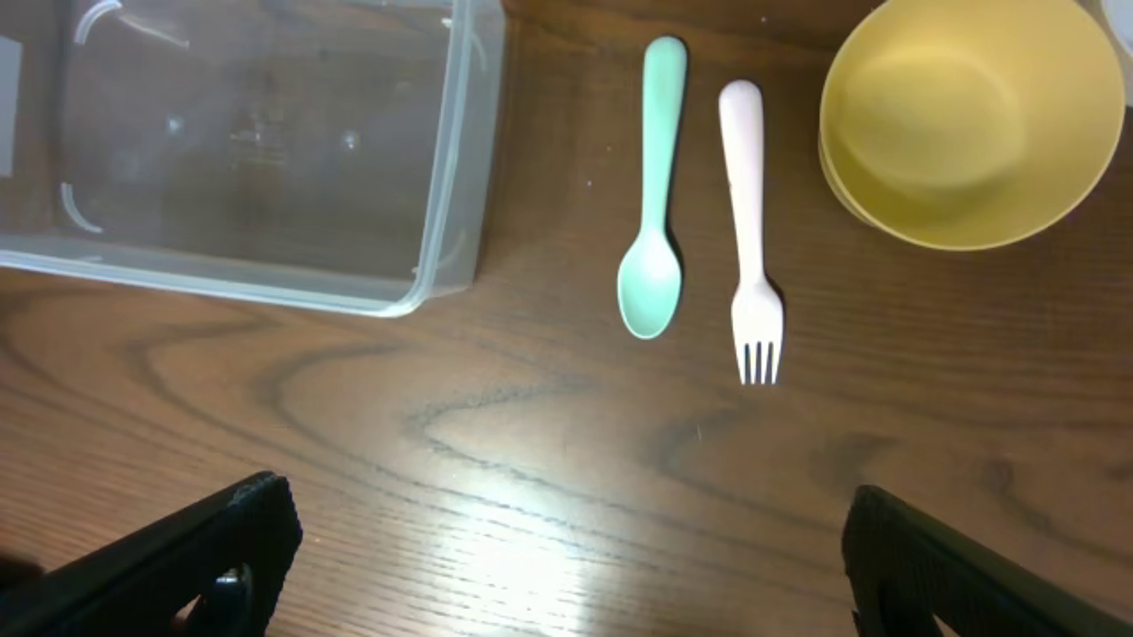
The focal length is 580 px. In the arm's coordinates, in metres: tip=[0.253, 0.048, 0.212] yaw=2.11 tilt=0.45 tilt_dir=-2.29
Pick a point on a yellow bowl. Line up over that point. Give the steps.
Yellow bowl: pixel (974, 94)
Where the gripper would land: (621, 378)
Gap right in the picture ≈ 0.175 m
Gap up in the picture ≈ 0.147 m
Picture right, in the arm's axes = (cos(yaw), sin(yaw)) = (cos(2.11), sin(2.11)) = (-0.513, 0.858)
Picture up, in the arm's axes = (-sin(yaw), cos(yaw)) = (-0.858, -0.513)
Move = gap right × picture right + gap up × picture up = 0.175 × (-0.513, 0.858) + 0.147 × (-0.858, -0.513) = (-0.216, 0.075) m
New position = tip + move = (0.253, 0.048) + (-0.216, 0.075) = (0.037, 0.123) m
Length of the move = √((-0.216)² + 0.075²) = 0.229 m
Lined up to begin with (within 0.02 m)? 0.229 ≥ 0.02, so no
